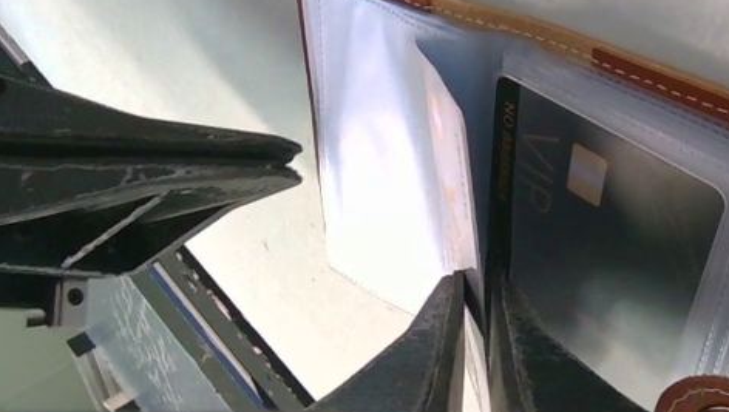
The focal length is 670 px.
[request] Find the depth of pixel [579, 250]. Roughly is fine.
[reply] Roughly 0.13 meters.
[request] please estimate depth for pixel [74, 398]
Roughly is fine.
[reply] Roughly 1.85 meters.
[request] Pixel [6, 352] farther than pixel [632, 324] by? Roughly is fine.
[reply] Roughly 1.54 meters.
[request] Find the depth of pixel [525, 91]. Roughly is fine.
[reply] Roughly 0.13 meters.
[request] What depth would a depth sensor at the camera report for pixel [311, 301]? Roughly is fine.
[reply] Roughly 0.30 meters.
